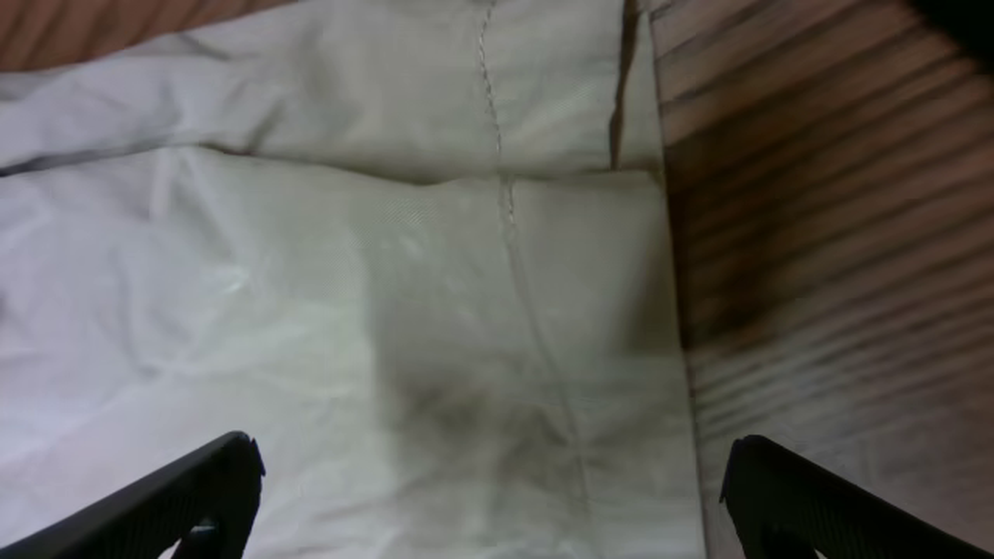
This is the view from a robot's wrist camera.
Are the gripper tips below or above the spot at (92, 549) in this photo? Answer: The gripper tips appear above the spot at (92, 549) in the photo.
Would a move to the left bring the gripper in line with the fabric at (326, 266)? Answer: yep
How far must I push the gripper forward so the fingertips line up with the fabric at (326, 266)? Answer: Around 5.7 centimetres to go.
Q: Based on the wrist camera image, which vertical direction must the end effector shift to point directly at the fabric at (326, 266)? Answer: I'd say up.
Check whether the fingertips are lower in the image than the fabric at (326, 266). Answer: Yep.
